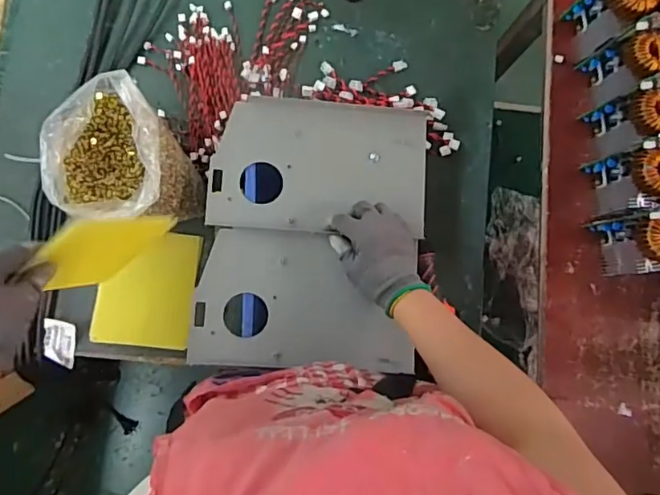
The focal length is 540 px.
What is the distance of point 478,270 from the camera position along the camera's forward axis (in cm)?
78.1

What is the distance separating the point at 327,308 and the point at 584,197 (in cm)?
38.8

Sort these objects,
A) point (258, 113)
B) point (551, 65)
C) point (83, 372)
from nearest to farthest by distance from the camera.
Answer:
1. point (258, 113)
2. point (551, 65)
3. point (83, 372)

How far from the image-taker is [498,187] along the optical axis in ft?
3.903

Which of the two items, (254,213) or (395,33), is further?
(395,33)

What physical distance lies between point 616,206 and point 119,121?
25.76 inches

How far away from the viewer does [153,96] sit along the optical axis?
769 millimetres

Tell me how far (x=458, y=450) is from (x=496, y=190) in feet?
3.130

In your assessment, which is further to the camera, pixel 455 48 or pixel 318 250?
pixel 455 48

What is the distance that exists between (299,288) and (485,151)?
13.81 inches

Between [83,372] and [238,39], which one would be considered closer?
[238,39]

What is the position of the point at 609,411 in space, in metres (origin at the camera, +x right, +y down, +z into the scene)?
(0.365, 0.213, 0.705)

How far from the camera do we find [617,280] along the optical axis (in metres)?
0.726

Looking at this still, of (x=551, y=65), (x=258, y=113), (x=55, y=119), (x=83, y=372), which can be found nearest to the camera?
(x=55, y=119)

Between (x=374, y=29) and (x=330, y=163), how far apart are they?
261 millimetres

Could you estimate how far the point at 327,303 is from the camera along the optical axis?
2.158ft

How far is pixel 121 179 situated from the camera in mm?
661

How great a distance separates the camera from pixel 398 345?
66.1 cm

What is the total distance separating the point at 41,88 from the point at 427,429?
0.707 meters

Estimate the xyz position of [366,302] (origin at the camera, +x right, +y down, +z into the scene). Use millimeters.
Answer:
(44, 67, 658)

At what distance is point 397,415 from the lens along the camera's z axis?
0.347 meters

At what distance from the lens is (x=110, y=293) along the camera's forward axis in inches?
28.44

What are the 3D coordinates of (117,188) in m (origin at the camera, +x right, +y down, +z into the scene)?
(-0.256, -0.071, 0.652)
